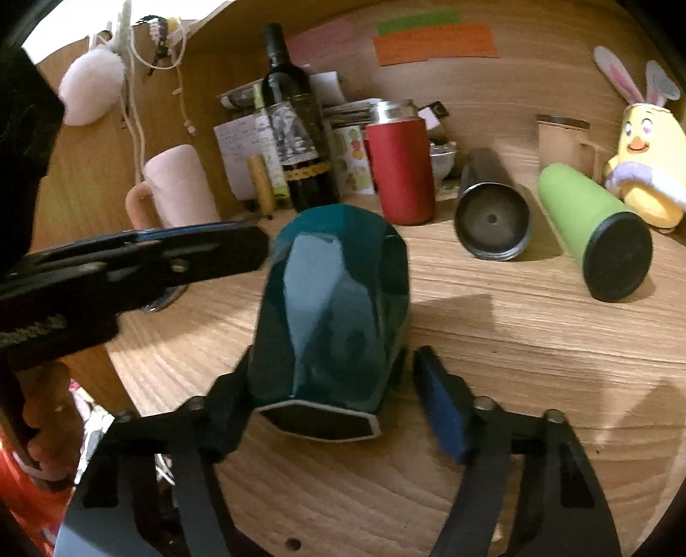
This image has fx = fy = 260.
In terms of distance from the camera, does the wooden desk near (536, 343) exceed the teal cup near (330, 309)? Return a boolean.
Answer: true
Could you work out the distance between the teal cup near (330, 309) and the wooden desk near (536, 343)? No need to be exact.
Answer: about 12 centimeters
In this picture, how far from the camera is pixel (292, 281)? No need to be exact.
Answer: about 9 centimeters
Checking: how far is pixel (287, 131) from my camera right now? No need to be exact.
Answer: about 29 centimeters
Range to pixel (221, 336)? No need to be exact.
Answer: about 18 centimeters
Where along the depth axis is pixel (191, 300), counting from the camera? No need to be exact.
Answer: about 23 centimeters
